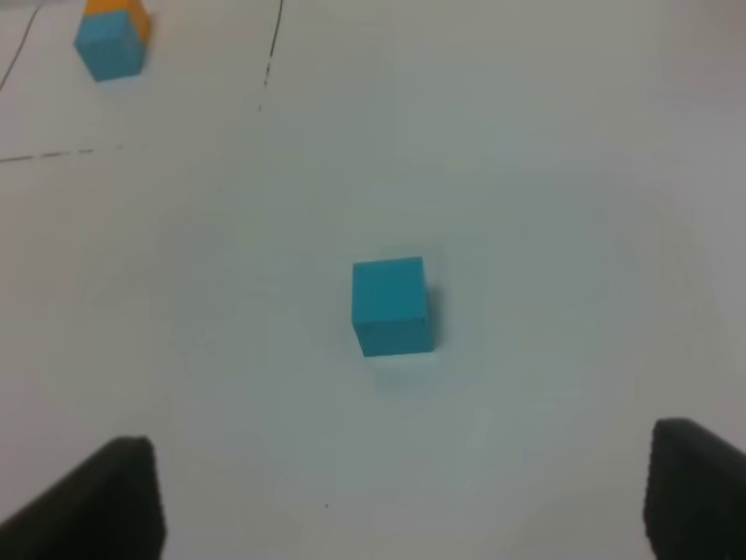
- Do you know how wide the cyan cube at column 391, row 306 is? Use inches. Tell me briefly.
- Maybe 1.6 in.
